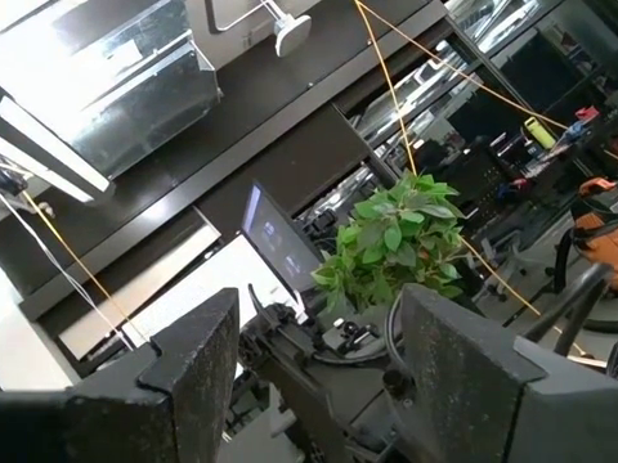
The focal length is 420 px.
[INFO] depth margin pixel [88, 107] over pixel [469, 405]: 9.6 ft
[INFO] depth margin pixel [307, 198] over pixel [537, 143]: 2.0 ft
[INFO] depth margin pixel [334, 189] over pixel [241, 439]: 8.0 ft
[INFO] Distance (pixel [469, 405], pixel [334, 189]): 12.5 ft
